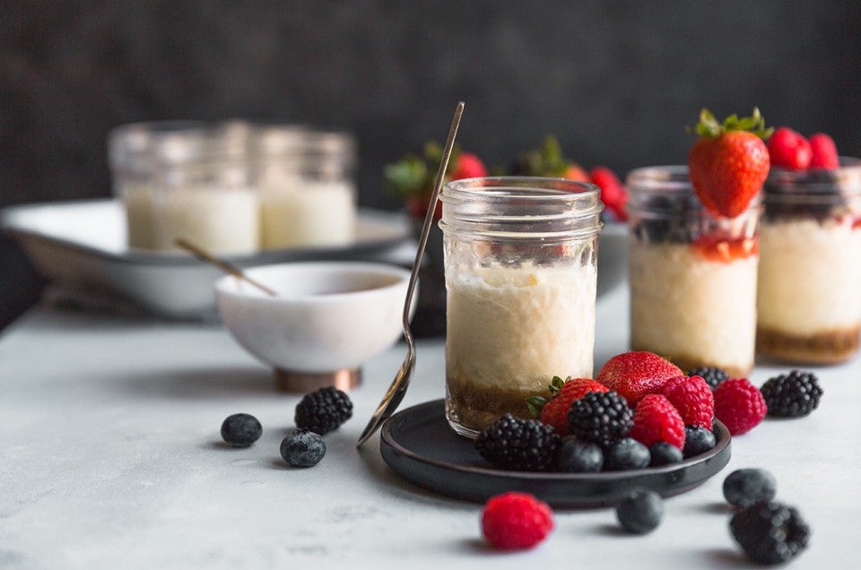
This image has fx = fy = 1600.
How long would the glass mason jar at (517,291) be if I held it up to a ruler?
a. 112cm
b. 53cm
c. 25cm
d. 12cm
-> d
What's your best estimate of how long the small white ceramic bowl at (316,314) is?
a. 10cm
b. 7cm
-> a
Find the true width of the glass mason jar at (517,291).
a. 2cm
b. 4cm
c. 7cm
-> c
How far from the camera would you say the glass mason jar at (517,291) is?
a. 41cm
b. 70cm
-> b
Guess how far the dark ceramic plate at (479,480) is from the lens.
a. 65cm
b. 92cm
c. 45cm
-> a
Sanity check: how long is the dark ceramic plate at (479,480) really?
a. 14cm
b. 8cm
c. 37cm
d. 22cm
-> a
